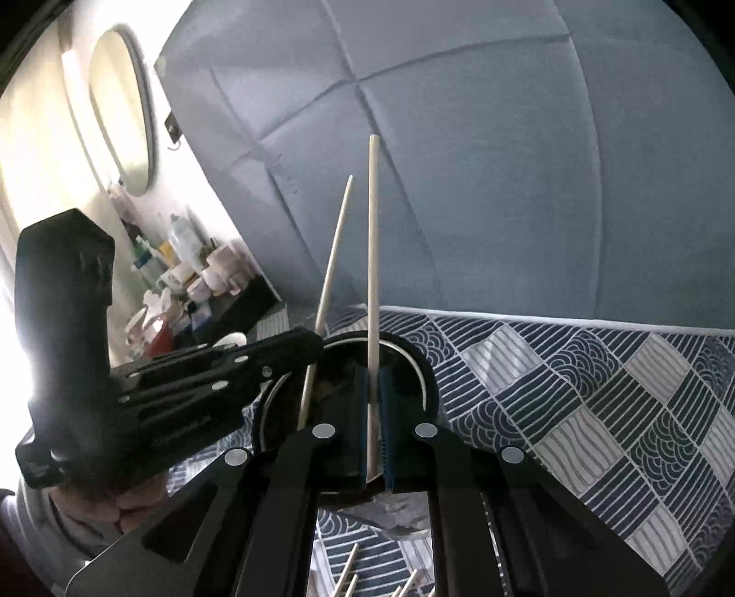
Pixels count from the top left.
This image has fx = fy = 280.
Give me the depth of the point at (330, 90).
a. 35.7 cm
b. 55.1 cm
c. 23.2 cm
c.

I need the actual distance from the point at (539, 284) to the point at (554, 403), not the on-screen one.
a. 25.0 cm
b. 13.3 cm
b.

Estimate the depth separation of the point at (554, 403) relative to the point at (285, 384).
a. 5.7 cm
b. 1.6 cm
c. 2.4 cm
d. 3.7 cm
a.

Could you estimate how far the point at (368, 520) is from the camera?
a. 25.1 cm
b. 12.8 cm
b.

